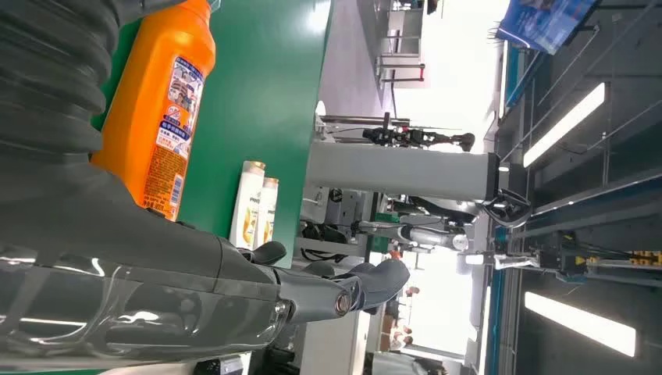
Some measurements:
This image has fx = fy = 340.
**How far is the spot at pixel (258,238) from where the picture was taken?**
612 millimeters.

